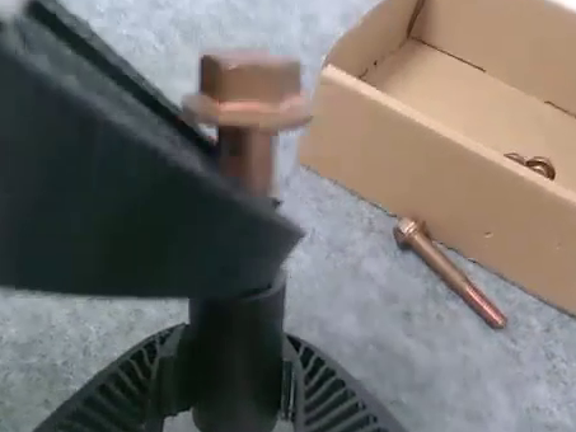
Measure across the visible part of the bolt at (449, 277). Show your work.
Real span ~ 7.5 cm
Edges: (398, 220), (494, 328)
Span in the image = sqrt((494 - 398)**2 + (328 - 220)**2) = 144 px
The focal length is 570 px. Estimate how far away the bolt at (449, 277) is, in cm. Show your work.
Distance = focal length * real span / span in the image = 570 * 7.5 / 144 = 29.7 cm
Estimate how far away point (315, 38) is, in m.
0.429
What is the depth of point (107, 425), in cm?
9.3
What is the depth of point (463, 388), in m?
0.277
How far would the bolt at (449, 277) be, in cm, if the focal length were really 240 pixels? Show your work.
Distance = focal length * real span / span in the image = 240 * 7.5 / 144 = 12.5 cm
